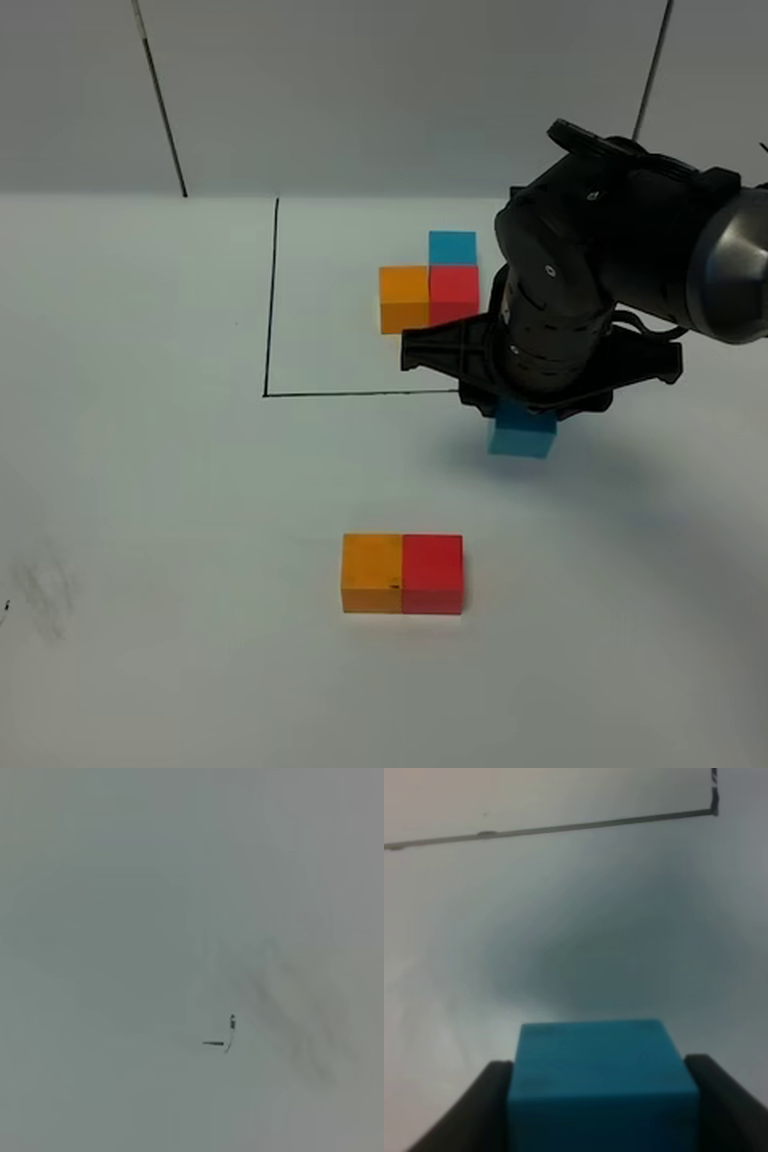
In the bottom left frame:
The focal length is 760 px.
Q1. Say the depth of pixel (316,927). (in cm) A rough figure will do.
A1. Pixel (316,927) sits about 41 centimeters away.

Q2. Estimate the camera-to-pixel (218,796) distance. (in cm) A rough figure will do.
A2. I'd estimate 44 centimeters.

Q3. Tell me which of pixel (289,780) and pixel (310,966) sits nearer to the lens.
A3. That's pixel (310,966).

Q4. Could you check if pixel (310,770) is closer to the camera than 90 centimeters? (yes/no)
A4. Yes

